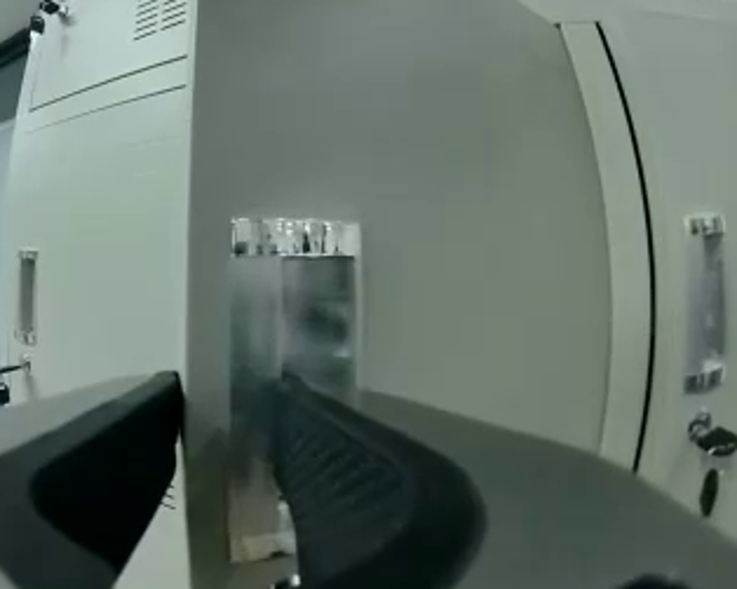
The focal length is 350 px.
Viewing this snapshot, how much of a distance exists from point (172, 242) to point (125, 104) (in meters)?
0.15

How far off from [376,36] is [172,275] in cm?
22.8

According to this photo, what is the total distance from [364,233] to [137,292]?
0.764 ft

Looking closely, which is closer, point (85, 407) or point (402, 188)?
point (85, 407)

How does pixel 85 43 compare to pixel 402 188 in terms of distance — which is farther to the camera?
pixel 85 43

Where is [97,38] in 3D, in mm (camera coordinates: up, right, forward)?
(277, -278, 240)

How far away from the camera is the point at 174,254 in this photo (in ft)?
0.83

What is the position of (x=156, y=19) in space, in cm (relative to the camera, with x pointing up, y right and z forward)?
(26.9, -19.0, 23.6)

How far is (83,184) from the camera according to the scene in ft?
0.83

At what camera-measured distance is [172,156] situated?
246mm

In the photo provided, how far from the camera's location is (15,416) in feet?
0.16

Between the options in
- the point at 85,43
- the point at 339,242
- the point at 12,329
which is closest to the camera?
the point at 339,242

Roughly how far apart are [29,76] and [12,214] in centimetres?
19.5

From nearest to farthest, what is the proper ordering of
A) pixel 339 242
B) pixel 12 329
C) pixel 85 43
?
pixel 339 242
pixel 85 43
pixel 12 329

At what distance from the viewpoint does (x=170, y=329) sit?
25.7cm

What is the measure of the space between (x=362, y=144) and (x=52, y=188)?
0.35 meters

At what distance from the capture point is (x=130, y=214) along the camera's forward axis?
0.25m

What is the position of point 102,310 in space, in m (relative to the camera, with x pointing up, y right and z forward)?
(-0.026, -0.231, 0.261)

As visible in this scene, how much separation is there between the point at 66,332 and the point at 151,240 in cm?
14.1

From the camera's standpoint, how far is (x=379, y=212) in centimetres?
12.4

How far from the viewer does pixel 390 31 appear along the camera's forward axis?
0.12 m

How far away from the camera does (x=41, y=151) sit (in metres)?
0.25

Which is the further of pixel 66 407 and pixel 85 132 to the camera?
pixel 85 132
